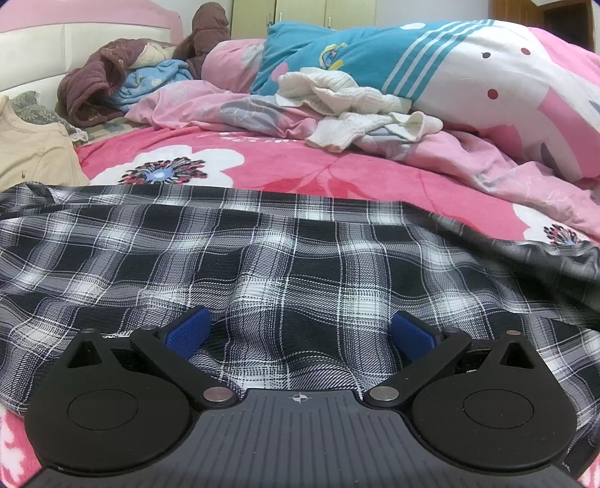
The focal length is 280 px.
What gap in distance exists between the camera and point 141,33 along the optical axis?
767mm

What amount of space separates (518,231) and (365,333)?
297 mm

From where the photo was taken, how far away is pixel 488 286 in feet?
0.570

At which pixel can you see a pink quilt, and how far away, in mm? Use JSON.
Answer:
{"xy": [469, 158], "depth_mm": 386}

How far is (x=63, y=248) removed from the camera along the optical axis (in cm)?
16.1

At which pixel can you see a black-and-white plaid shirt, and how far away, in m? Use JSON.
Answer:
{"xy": [285, 263], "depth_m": 0.173}

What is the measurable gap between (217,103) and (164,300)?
594 mm

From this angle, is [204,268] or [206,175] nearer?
[204,268]

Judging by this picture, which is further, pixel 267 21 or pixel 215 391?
pixel 267 21

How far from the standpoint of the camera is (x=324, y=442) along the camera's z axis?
0.149 ft

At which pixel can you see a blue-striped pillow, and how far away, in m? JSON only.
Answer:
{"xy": [375, 56], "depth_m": 0.474}

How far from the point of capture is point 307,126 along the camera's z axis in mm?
501

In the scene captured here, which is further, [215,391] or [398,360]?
[398,360]

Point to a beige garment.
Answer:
[30, 154]

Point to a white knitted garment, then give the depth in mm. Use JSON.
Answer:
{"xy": [349, 105], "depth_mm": 466}

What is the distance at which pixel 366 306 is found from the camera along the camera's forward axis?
14.9cm

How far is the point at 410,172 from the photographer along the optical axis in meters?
0.401

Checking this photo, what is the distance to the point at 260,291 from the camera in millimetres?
148

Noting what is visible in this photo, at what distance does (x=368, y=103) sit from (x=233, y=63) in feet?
1.628

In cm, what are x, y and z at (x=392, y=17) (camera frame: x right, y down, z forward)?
(63.6, -160.9, 140.5)

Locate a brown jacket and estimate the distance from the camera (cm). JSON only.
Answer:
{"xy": [98, 86], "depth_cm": 46.7}

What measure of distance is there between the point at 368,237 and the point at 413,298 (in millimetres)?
68

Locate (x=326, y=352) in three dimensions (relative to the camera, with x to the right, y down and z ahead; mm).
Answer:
(11, 48, 121)
